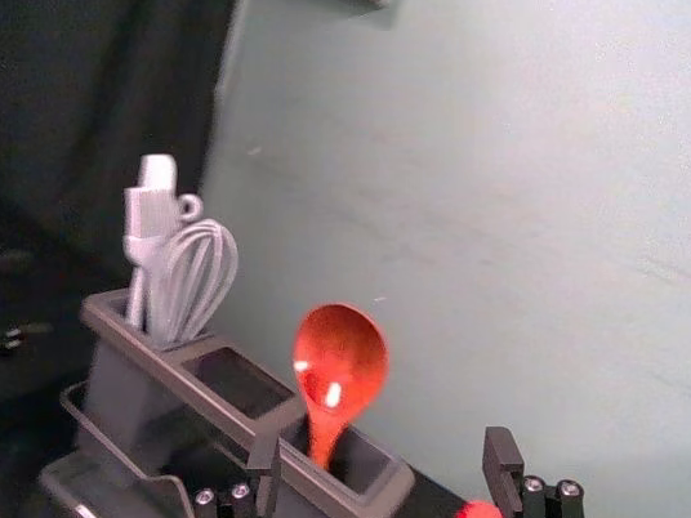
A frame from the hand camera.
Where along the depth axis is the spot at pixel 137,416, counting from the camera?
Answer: 0.338m
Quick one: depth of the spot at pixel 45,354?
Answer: 0.512m
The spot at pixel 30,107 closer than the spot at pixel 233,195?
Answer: yep
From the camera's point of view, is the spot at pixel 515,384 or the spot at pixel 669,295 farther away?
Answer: the spot at pixel 515,384
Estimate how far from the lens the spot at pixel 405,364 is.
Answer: 0.883m
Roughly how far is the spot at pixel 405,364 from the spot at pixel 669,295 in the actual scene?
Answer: 0.414m
